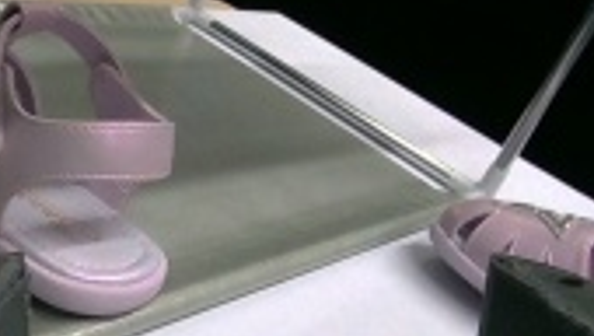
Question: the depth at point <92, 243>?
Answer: Depth: 24.3 centimetres.

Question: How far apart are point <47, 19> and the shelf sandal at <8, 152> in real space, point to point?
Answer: Approximately 5.8 centimetres.

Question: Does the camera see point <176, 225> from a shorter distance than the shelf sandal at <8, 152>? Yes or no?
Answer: no

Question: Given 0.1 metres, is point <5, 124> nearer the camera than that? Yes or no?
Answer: no

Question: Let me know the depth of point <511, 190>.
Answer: Its depth is about 51.3 centimetres.

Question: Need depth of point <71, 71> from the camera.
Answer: Roughly 41.2 centimetres from the viewpoint.

